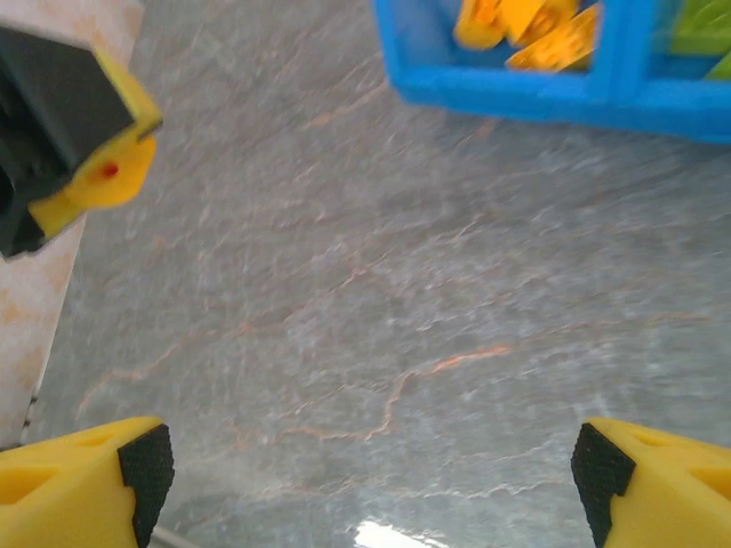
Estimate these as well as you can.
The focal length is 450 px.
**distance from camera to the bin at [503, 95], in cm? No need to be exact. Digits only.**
29

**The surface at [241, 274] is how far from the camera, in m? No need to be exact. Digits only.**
0.43

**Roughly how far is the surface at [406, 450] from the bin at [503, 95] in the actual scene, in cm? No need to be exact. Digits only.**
25

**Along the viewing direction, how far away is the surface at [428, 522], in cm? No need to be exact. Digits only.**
29

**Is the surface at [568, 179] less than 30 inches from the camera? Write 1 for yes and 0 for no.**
1

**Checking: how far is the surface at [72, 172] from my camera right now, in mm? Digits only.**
180

